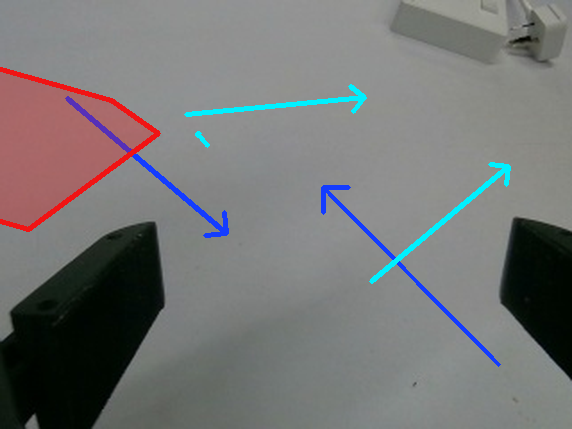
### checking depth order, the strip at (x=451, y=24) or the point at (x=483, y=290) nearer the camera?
The point at (x=483, y=290)

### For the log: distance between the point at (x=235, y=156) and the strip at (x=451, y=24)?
0.219 m

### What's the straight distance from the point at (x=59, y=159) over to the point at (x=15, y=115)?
0.040 m

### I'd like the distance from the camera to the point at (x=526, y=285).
0.088 m

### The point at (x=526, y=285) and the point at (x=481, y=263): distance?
0.095 m

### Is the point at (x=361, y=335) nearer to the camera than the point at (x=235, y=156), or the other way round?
The point at (x=361, y=335)

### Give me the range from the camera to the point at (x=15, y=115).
0.189 m

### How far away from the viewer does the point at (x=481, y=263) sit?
0.176 m

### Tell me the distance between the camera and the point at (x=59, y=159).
0.176 m

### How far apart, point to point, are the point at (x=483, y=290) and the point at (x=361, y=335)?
0.062 m

